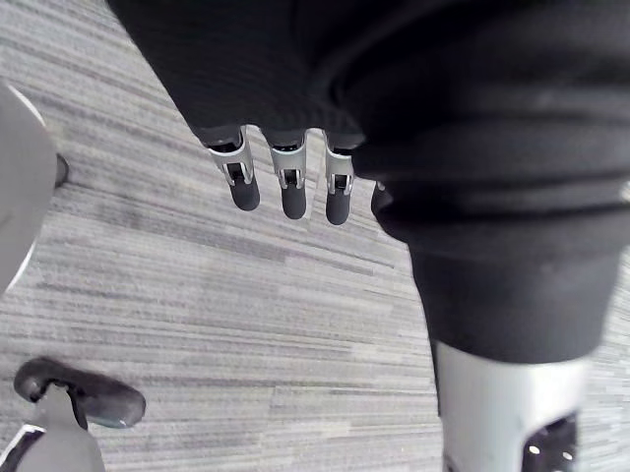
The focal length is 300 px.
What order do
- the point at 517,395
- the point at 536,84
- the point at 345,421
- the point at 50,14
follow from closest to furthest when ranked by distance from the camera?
the point at 536,84 < the point at 517,395 < the point at 50,14 < the point at 345,421

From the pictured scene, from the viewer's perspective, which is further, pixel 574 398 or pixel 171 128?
pixel 171 128

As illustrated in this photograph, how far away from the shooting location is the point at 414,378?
831 mm

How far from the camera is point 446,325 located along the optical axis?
0.076m

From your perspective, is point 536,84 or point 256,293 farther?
point 256,293

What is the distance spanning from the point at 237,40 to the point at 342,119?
33mm

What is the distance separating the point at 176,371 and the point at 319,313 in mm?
298

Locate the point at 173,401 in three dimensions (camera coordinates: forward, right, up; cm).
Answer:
(53.3, -26.6, -27.7)

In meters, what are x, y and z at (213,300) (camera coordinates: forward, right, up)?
(0.563, -0.208, -0.103)

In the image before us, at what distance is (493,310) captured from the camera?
65mm

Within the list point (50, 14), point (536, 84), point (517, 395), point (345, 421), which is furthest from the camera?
point (345, 421)

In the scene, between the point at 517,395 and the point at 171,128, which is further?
the point at 171,128

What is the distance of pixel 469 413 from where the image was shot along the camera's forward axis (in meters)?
0.074

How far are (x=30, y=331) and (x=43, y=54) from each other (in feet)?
1.371

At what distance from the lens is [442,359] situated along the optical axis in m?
0.081

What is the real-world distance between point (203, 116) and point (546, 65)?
88mm

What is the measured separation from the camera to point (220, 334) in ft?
1.869

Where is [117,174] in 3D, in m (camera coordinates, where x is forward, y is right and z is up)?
(0.492, -0.338, 0.117)

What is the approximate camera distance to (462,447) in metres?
0.073

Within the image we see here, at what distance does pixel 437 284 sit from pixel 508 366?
0.023m

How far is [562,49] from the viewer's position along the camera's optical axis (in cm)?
4.3

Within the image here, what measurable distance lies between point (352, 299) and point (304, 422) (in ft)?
0.947

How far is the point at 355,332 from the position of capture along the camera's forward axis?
0.726 m
